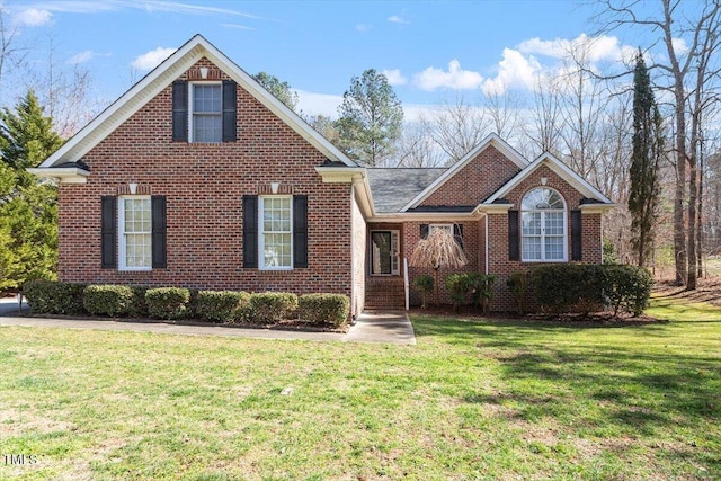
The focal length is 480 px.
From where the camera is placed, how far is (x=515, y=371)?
725 centimetres

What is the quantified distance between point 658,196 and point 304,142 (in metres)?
19.7

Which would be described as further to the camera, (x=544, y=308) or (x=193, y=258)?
(x=544, y=308)

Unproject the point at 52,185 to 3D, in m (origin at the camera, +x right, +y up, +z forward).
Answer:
(-13.61, 2.44, 21.17)

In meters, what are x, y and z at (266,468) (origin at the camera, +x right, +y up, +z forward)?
(-0.75, -1.81, 3.81)

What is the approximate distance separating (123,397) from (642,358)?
26.8 feet

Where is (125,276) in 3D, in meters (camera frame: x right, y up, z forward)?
(-6.08, -0.93, 12.41)

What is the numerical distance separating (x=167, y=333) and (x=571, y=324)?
10.5 meters

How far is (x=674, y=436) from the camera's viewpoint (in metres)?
4.68

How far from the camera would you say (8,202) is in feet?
60.9

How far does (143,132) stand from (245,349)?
7357 mm

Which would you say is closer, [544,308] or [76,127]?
[544,308]

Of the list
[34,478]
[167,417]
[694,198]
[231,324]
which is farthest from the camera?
[694,198]

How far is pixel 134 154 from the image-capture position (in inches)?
493

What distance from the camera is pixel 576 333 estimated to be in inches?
459

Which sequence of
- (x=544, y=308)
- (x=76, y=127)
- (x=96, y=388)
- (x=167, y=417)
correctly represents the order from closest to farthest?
(x=167, y=417) → (x=96, y=388) → (x=544, y=308) → (x=76, y=127)

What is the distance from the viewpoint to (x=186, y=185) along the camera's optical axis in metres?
12.5

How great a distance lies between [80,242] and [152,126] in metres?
3.56

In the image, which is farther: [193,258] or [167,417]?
[193,258]

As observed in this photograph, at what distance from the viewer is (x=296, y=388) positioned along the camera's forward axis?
19.5 feet

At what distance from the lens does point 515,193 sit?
16.2 meters

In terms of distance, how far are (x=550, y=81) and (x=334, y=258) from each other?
29.9 metres

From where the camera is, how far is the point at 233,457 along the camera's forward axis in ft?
13.0
